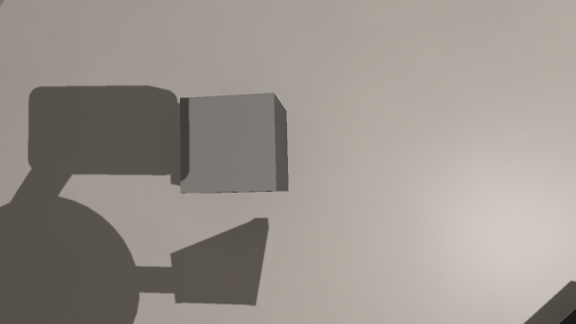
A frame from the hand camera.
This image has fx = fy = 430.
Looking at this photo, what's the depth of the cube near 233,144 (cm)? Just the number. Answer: 18.7
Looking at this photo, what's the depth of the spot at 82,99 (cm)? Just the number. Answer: 24.3
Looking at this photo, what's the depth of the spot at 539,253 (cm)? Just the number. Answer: 20.7
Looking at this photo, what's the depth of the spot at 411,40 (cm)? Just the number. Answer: 22.2
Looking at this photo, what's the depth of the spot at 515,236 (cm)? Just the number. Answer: 20.9
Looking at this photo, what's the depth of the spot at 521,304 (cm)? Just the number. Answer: 20.7
